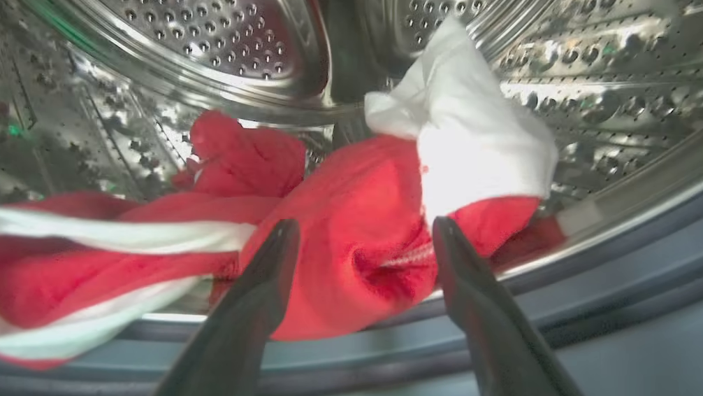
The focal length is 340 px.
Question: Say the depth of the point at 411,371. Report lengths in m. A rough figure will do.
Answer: 0.15 m

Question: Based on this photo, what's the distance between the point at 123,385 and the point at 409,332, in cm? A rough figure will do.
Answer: 12 cm

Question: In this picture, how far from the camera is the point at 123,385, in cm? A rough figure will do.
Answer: 14 cm

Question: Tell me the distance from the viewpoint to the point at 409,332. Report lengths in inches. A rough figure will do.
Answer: 6 in

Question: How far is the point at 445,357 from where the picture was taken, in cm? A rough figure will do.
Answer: 15 cm

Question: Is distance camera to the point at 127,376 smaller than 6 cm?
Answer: nope

